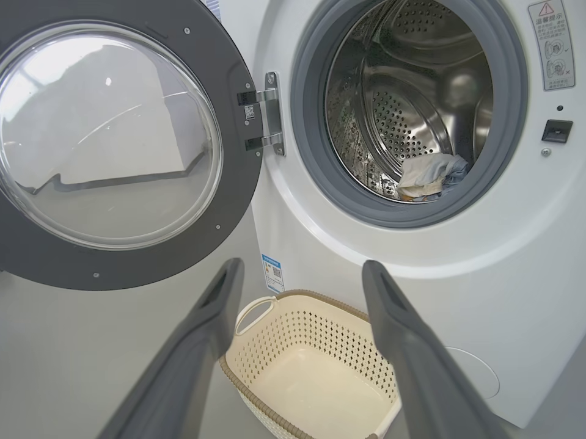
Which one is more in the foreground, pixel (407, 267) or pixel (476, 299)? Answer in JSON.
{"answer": "pixel (476, 299)"}
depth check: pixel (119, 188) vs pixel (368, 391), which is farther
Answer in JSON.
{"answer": "pixel (368, 391)"}
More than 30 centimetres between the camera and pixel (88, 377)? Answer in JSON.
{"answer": true}
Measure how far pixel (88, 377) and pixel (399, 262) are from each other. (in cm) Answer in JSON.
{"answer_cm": 62.9}
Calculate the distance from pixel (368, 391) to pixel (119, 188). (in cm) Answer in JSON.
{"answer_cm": 50.9}
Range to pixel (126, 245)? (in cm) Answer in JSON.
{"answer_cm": 43.3}
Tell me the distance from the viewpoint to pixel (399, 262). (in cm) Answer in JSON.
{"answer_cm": 46.1}
